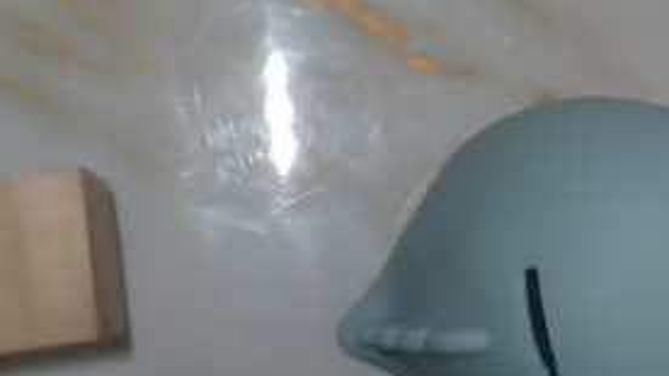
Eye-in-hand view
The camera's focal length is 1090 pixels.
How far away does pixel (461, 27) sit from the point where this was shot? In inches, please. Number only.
14.5

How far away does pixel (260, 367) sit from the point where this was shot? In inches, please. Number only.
14.1

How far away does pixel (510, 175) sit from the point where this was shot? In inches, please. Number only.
11.0

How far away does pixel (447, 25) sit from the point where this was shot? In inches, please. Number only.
14.5

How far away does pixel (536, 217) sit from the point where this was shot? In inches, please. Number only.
10.4

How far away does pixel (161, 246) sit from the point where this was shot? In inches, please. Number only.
14.2

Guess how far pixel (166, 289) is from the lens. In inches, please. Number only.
14.2

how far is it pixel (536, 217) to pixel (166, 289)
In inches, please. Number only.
5.7

